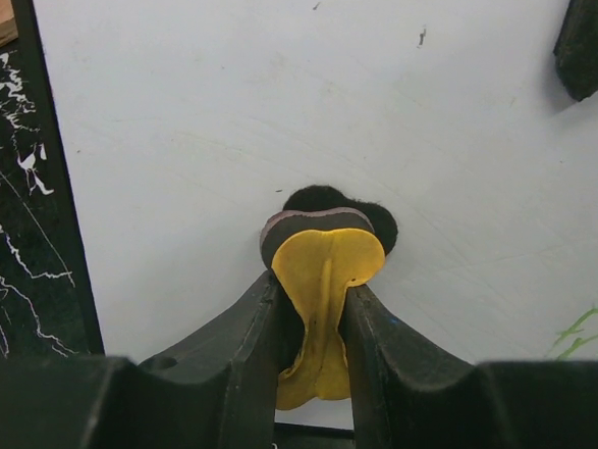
Input: I'm checking: the yellow eraser further than 18 cm from the camera? Return JSON.
Output: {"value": false}
